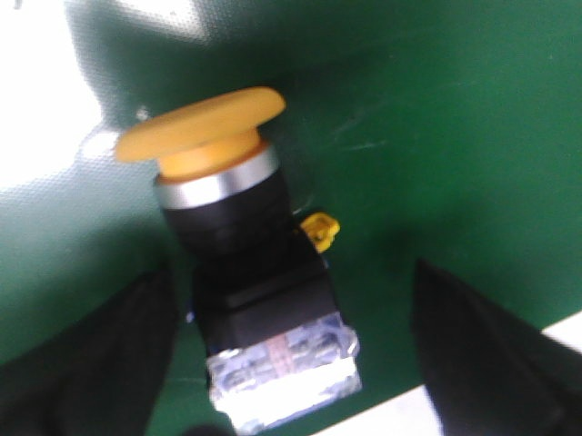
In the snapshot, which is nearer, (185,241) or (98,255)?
(185,241)

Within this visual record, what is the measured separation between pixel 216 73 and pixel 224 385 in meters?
0.07

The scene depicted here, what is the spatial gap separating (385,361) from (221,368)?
0.06 meters

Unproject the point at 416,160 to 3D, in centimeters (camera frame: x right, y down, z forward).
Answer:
(3.4, -1.0, 12.2)

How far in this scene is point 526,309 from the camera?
5.46 inches

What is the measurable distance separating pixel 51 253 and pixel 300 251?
0.217 ft

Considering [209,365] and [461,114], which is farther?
[461,114]

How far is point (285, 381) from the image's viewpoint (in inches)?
4.02

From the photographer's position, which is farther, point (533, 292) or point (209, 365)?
point (533, 292)

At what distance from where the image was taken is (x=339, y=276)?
129 mm

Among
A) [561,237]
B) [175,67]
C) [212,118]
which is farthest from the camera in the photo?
[561,237]

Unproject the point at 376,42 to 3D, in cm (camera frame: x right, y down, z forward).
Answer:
(2.1, -3.9, 11.3)

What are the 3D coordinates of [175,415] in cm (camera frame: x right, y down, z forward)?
(-3.5, 6.5, 13.3)

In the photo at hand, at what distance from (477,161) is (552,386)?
7.1 cm

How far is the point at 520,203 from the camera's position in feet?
0.43

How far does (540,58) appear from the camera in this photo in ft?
0.40

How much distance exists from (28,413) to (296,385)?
0.06m

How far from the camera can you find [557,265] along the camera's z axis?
137 mm

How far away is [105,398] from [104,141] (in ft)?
0.20

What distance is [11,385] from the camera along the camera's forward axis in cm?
6.5

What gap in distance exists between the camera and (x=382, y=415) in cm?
15.1

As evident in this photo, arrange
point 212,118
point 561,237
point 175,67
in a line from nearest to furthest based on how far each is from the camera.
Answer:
point 212,118, point 175,67, point 561,237

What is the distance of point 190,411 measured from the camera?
134mm
